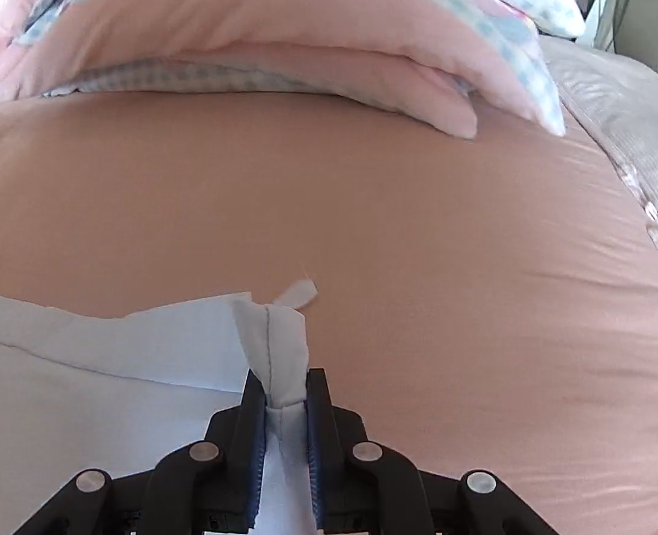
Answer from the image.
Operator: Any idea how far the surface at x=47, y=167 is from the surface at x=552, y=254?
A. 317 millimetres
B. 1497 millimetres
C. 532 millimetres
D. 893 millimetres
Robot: C
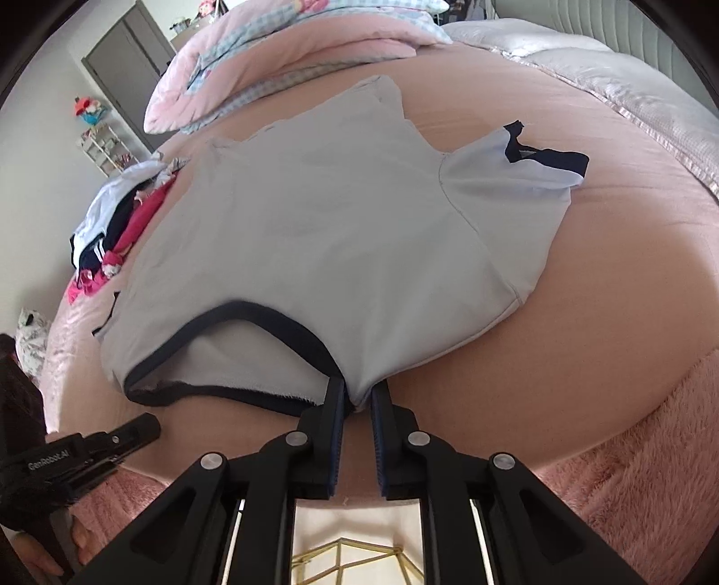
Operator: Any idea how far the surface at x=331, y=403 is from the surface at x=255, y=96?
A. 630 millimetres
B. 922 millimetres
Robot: B
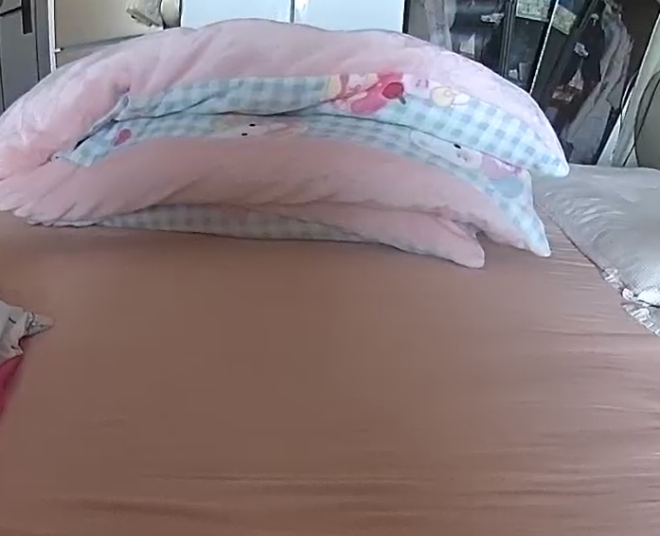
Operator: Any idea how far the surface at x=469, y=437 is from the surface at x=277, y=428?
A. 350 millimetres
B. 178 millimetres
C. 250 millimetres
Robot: B
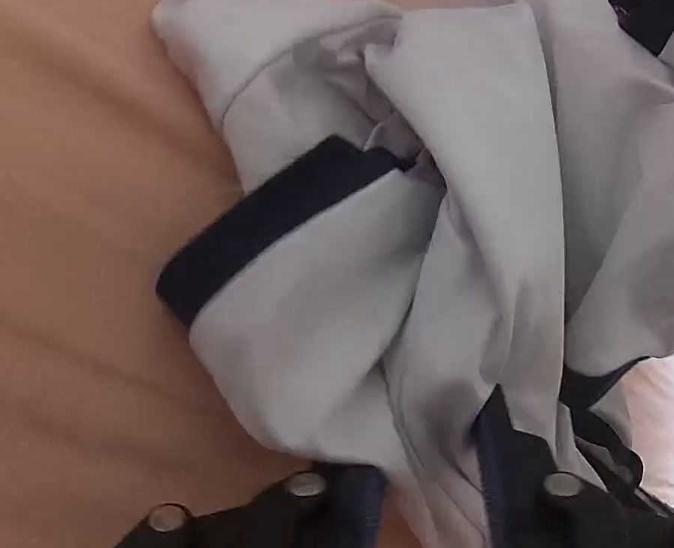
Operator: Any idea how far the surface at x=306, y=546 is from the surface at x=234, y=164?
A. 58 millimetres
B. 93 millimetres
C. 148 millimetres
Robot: B
